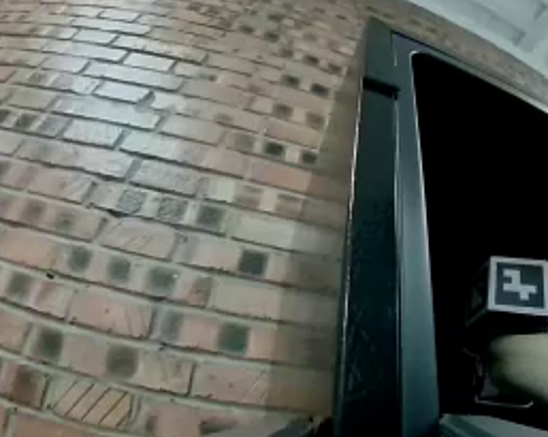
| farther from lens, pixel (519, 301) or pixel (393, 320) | pixel (519, 301) |
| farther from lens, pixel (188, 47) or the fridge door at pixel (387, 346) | pixel (188, 47) |
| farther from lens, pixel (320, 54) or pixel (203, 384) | pixel (320, 54) |
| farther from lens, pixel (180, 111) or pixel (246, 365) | pixel (180, 111) |
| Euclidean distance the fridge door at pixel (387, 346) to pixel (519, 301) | 22.6 cm |
